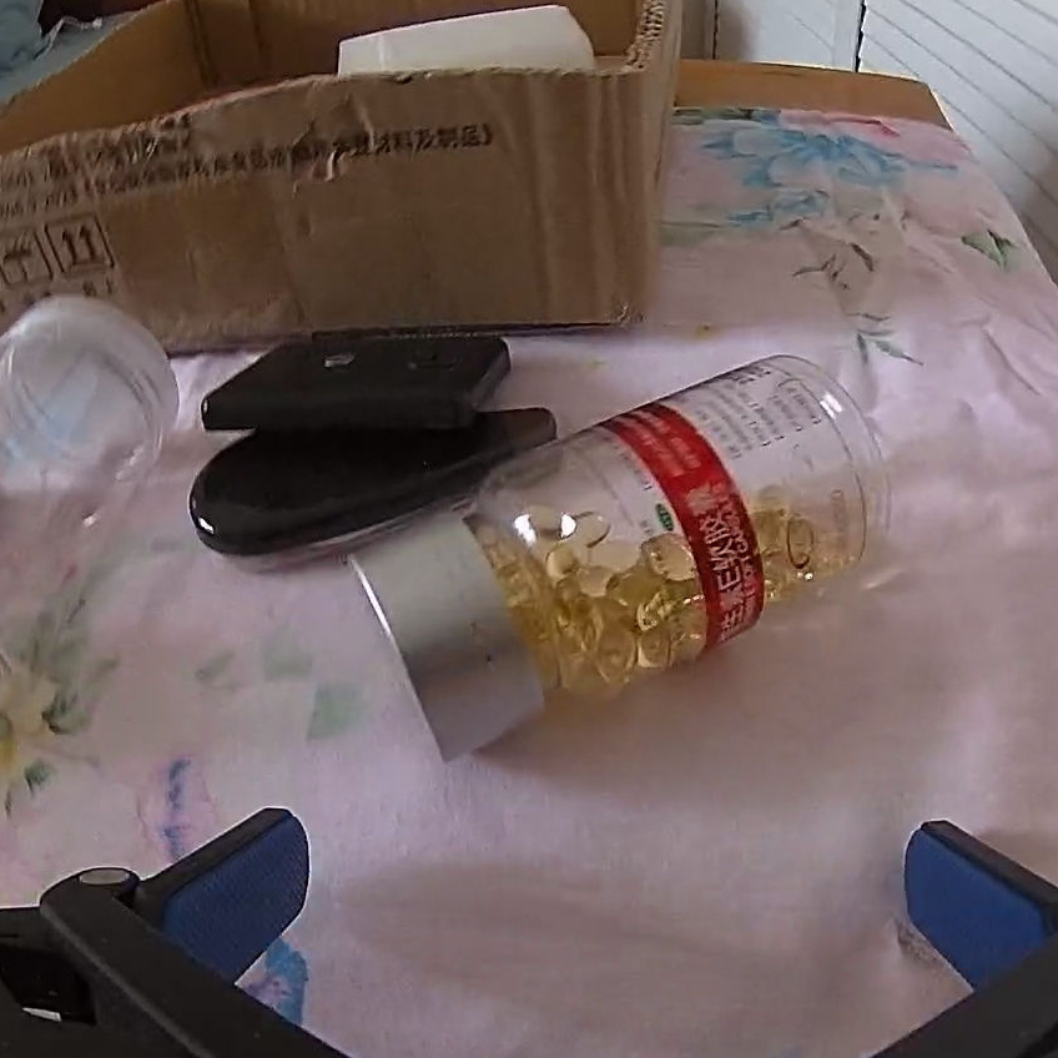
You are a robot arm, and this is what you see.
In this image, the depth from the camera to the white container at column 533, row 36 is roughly 26.9 cm.
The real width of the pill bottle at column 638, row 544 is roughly 4.4 cm.
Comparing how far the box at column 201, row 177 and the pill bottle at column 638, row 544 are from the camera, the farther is the box.
